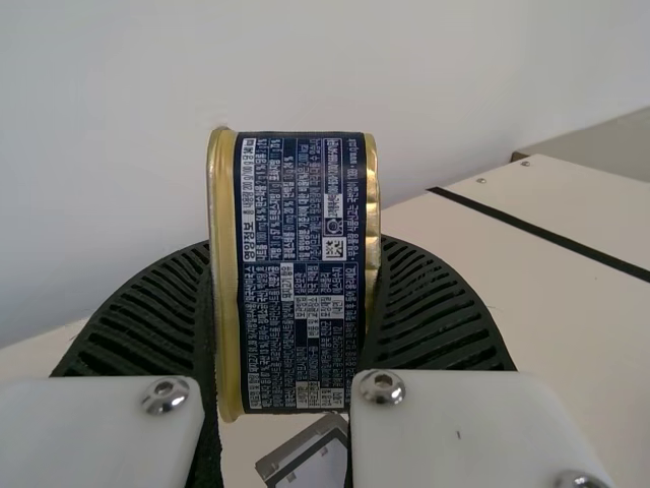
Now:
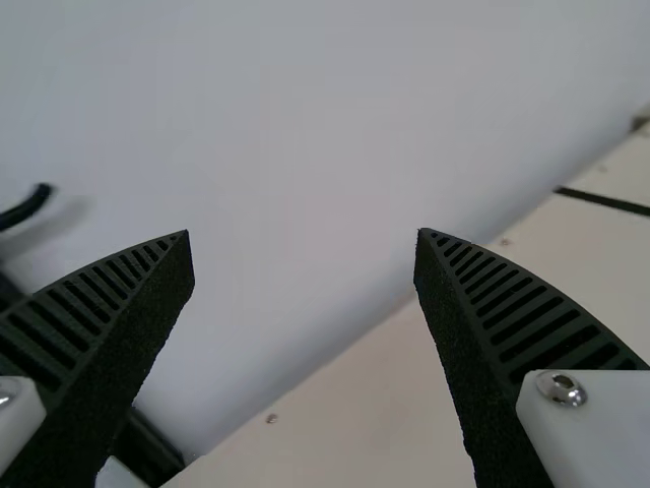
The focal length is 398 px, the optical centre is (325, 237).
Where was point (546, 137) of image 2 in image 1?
[434, 128]
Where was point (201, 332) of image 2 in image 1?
out of view
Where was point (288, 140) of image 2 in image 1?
out of view
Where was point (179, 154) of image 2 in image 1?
out of view
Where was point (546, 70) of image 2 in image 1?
[452, 43]
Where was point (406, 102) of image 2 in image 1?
out of view
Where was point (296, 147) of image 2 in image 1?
out of view
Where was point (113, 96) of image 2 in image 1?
out of view
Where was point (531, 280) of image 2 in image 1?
on the gripper
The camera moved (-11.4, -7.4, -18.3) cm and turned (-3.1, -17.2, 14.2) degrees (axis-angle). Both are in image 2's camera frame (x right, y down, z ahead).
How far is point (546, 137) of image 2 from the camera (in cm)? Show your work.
Same point in image 1: (434, 128)
Lens distortion: small
Without the rotation = (434, 128) rotated by (3.1, 17.2, -14.2) degrees = (541, 45)
Shift in y = 45 - 137 = -92 px
Pixels from centre = 45 - 237 = -192 px
Depth = (focal length * move down - pixels from centre * move ahead) / shift = (398 * (-7.4) - (-192) * (-18.3)) / (-92) = (-2945.2 - 3513.6) / (-92) = -6458.8 / (-92) = 70.2 cm
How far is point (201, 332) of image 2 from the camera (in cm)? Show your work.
Same point in image 1: out of view, so can't triangulate
Depth by eye ≈ 50.6 cm
